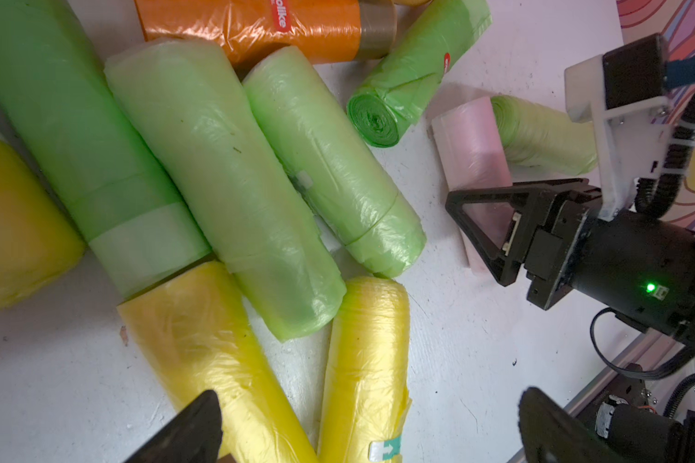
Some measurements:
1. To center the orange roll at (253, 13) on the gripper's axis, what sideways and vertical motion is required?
5.9 centimetres to the left; 11.1 centimetres up
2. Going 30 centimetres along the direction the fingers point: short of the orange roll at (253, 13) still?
nope
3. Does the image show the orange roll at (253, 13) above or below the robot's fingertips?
above
